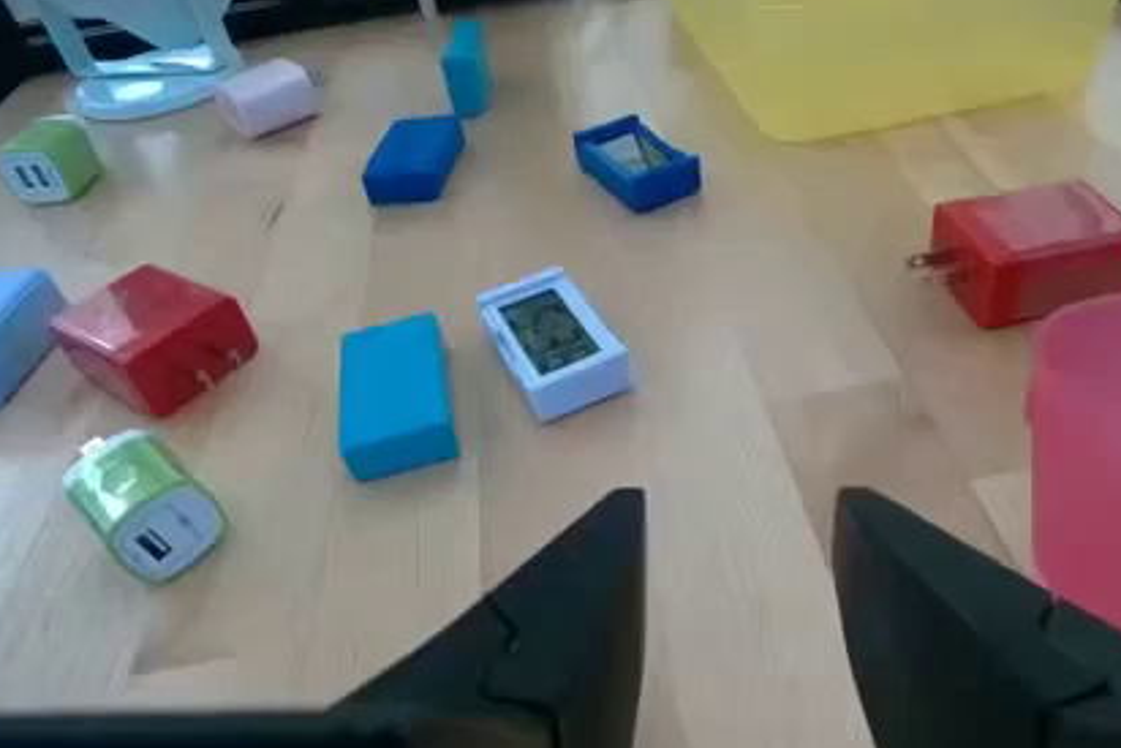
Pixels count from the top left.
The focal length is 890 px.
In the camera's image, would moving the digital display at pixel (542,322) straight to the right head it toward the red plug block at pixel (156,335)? no
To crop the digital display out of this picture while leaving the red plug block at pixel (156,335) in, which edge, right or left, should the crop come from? right
